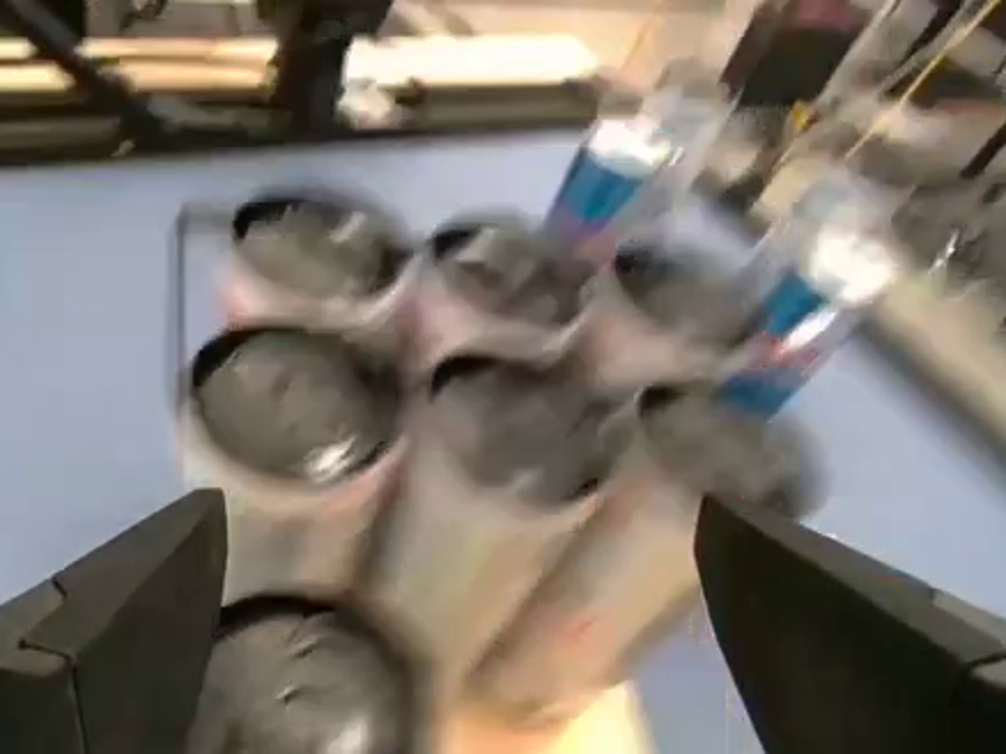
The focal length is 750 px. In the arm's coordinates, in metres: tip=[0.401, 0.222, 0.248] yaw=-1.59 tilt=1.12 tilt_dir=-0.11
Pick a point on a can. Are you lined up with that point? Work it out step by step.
Can: at (290, 398)
Going straight down, the gripper lands at: (418, 653)
Error right in the image: about -0.031 m
Error up in the image: about 0.061 m
Image right, in the arm's axes = (cos(yaw), sin(yaw)) = (cos(-1.59), sin(-1.59)) = (-0.019, -1.000)
Image up, in the arm's axes = (-sin(yaw), cos(yaw)) = (1.000, -0.019)
Move = error right * image right + error up * image up = -0.031 * (-0.019, -1.000) + 0.061 * (1.000, -0.019) = (0.062, 0.030) m
Goal = tip + move = (0.401, 0.222) + (0.062, 0.030) = (0.463, 0.252) m
Distance to move = sqrt(0.062^2 + 0.030^2) = 0.069 m
Lined up (within 0.02 m)? 0.069 >= 0.02, so no
